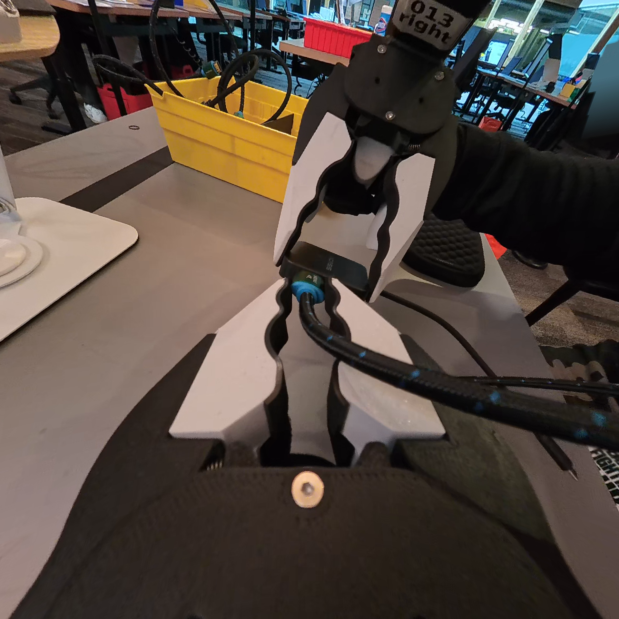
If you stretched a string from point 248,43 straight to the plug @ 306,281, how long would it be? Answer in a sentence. The distance of point 248,43 from the plug @ 306,281 is about 5.210 m.
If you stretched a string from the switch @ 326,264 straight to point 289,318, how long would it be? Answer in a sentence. The distance of the switch @ 326,264 from point 289,318 is about 0.109 m.
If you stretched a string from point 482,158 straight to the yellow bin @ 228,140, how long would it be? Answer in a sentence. The distance of point 482,158 from the yellow bin @ 228,140 is about 0.329 m.
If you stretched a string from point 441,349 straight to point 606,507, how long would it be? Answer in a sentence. The distance of point 441,349 from point 606,507 is about 0.163 m.
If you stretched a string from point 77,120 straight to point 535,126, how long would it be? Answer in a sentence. The distance of point 77,120 from point 535,126 is about 4.971 m.
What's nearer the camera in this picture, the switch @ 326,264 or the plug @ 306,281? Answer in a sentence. Between the switch @ 326,264 and the plug @ 306,281, the lens is nearest to the plug.
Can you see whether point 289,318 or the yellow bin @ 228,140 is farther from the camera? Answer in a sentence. Of point 289,318 and the yellow bin @ 228,140, the camera is farther from the yellow bin @ 228,140.
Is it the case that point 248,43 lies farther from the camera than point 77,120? Yes.
